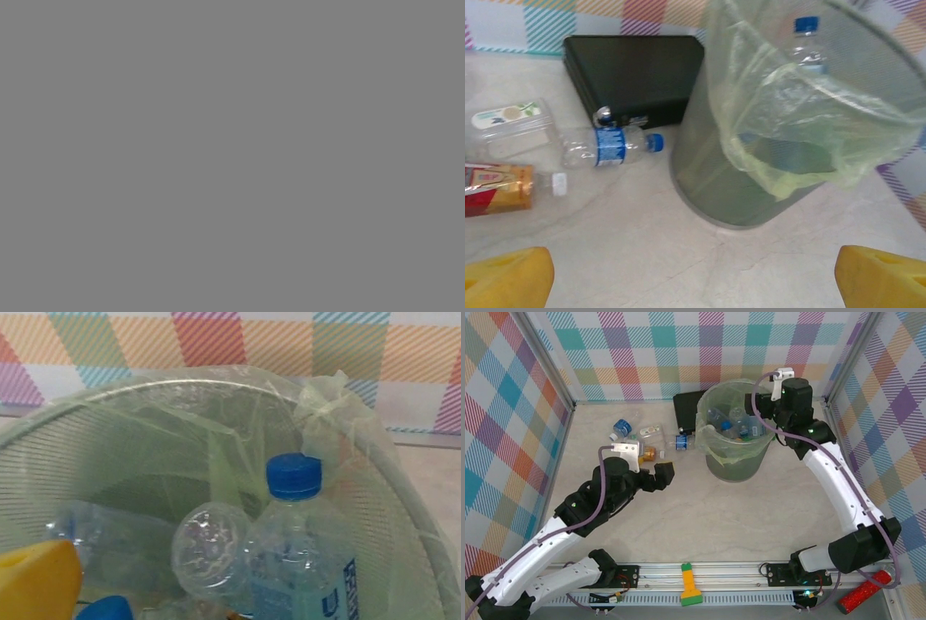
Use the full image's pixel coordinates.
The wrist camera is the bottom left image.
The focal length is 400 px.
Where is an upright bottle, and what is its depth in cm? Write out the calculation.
Position in the image: (295, 561)
Edge pixels: (247, 558), (352, 550)
Size in pixels = sqrt((352 - 247)^2 + (558 - 550)^2) = 105 px
True size: about 6.1 cm
Distance = focal length * true size / size in pixels = 400 * 6.1 / 105 = 23.2 cm
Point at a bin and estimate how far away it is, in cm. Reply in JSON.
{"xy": [153, 393], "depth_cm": 24.5}
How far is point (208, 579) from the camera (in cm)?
24.4
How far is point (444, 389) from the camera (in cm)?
51.9
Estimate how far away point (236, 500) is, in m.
0.330
